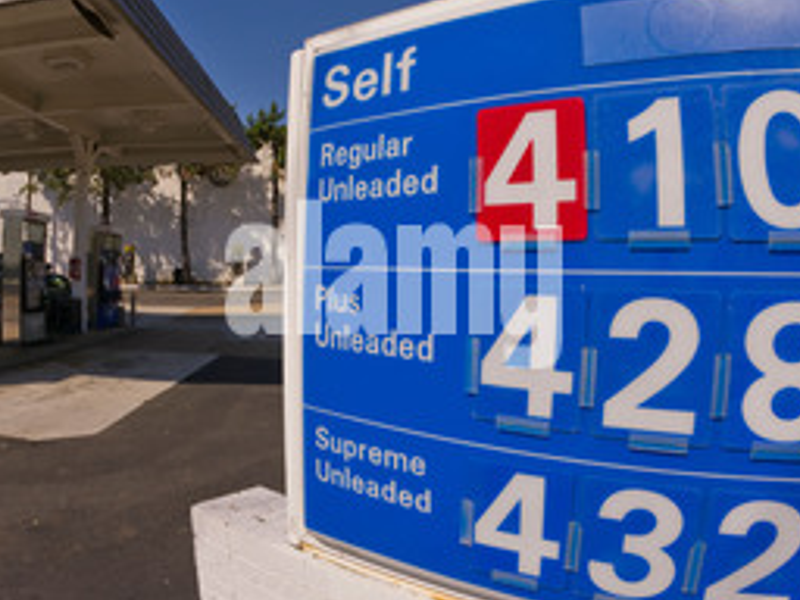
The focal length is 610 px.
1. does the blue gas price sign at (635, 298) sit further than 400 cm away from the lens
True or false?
false
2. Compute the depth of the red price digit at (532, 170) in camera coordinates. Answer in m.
1.954 m
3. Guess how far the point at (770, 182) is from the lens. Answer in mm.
1824 mm
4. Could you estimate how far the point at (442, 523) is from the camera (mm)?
2066 mm
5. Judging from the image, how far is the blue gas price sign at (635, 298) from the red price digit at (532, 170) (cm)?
51.7 cm
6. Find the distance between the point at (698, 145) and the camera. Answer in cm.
184.9 cm
